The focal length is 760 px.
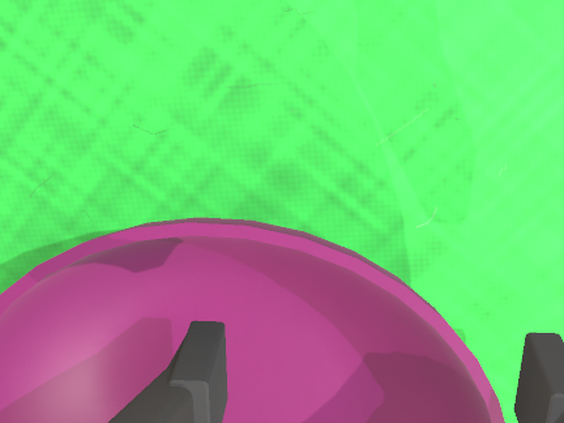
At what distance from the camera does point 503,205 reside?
0.188 metres

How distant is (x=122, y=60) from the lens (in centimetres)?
18.5

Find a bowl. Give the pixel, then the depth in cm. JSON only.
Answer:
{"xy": [304, 405], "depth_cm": 21.5}

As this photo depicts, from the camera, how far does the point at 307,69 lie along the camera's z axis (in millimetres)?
180

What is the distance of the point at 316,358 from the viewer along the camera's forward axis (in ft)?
0.683

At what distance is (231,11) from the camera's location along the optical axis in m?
0.177

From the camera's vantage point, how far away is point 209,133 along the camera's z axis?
190mm

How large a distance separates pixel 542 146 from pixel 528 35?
27 millimetres

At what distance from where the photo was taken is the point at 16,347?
0.193 metres

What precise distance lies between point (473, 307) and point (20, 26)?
0.134 meters

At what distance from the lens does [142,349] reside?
0.699 ft

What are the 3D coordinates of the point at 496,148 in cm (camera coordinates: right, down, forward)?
(5.2, -1.5, 18.3)

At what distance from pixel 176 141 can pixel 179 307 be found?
0.151 ft

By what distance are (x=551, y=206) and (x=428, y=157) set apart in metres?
0.034

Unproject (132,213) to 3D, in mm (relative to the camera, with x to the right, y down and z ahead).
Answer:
(-39, 1, 201)
